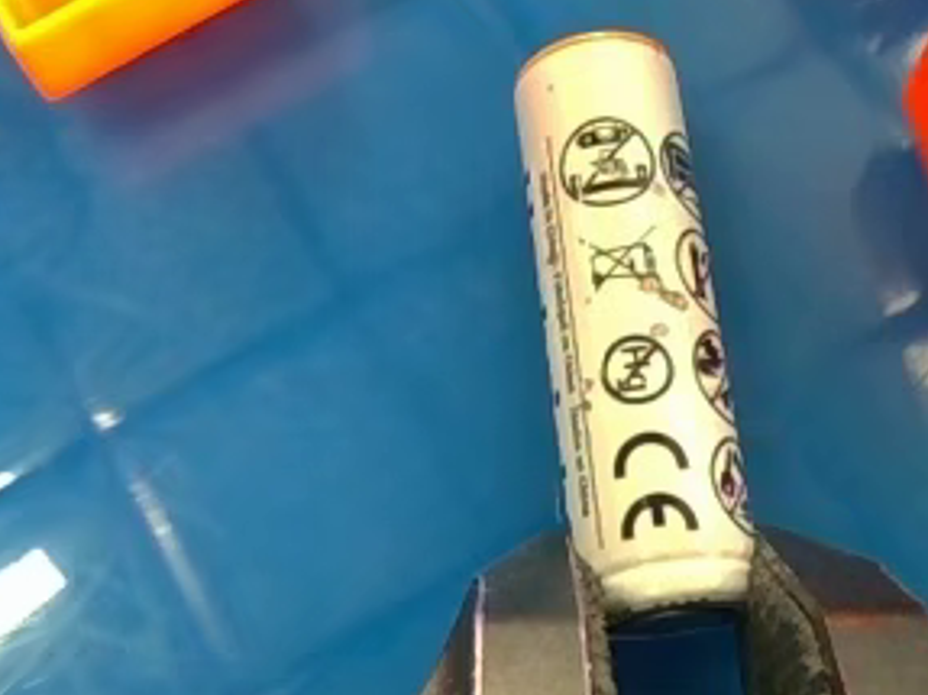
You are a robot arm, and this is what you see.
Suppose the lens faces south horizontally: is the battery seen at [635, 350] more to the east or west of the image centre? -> west
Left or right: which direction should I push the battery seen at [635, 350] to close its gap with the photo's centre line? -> left
